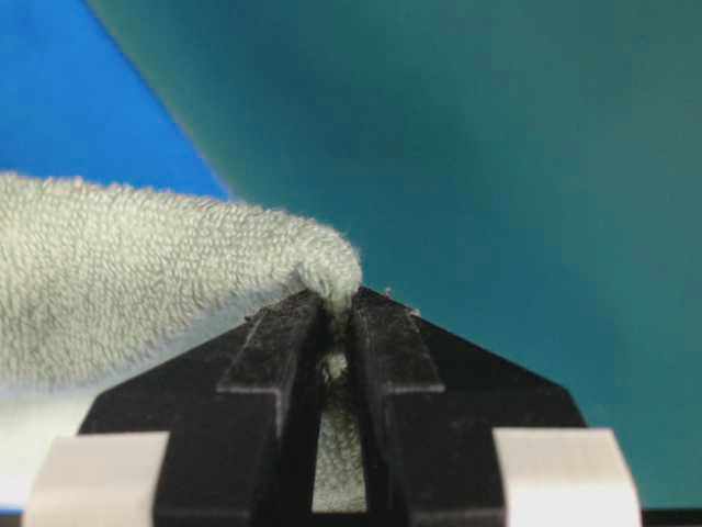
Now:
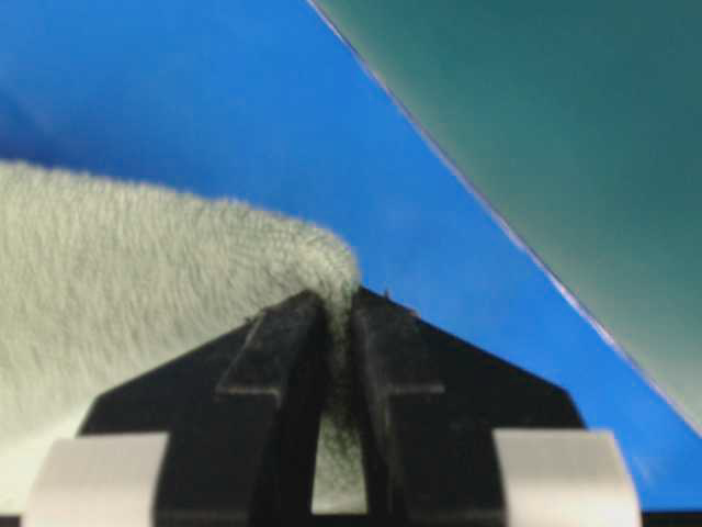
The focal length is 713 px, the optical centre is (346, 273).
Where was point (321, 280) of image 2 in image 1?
moved
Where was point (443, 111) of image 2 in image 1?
hidden
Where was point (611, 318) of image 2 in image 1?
hidden
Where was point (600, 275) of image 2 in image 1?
hidden
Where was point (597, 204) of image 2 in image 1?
hidden
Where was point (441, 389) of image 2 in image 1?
on the gripper
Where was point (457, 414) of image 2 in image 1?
on the gripper
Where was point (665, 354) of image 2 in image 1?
hidden
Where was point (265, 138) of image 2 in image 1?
hidden
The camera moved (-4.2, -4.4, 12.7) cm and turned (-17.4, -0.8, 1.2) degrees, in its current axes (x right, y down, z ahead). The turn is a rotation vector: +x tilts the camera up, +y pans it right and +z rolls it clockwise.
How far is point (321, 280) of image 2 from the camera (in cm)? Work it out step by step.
In image 1: it moved, so can't triangulate
Estimated depth ≈ 14.0 cm
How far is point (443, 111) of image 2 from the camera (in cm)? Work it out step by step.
In image 1: hidden, so can't triangulate
Estimated depth ≈ 36.8 cm
